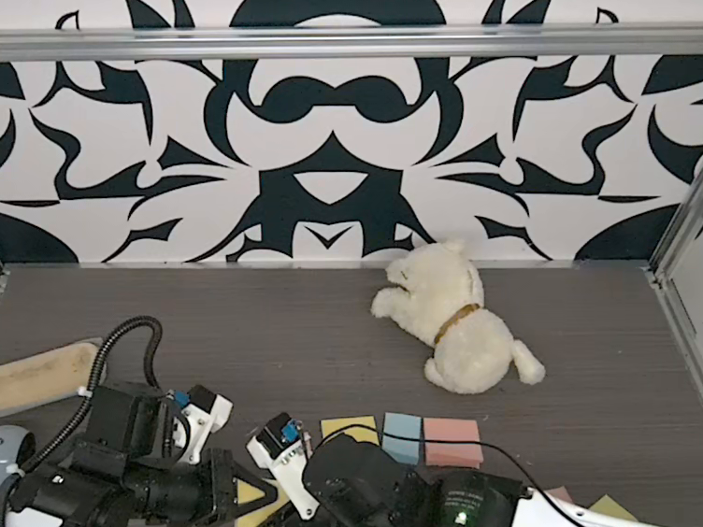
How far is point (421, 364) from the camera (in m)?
1.07
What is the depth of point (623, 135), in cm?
107.0
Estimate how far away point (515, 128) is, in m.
1.07
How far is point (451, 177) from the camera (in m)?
1.13
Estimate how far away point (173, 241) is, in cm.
121.7
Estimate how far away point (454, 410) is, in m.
1.03
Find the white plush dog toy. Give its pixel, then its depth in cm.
(436, 293), 105.4 cm
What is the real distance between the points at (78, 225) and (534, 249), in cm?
78.9
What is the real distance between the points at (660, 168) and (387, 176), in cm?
43.2
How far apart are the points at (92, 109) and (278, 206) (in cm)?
31.8
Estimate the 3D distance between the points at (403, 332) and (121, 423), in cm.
56.0
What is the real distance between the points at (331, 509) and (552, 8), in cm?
73.9
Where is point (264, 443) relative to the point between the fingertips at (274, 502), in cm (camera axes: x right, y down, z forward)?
-0.6, -8.0, -11.1
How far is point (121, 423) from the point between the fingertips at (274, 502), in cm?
21.5
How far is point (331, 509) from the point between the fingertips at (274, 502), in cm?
22.1
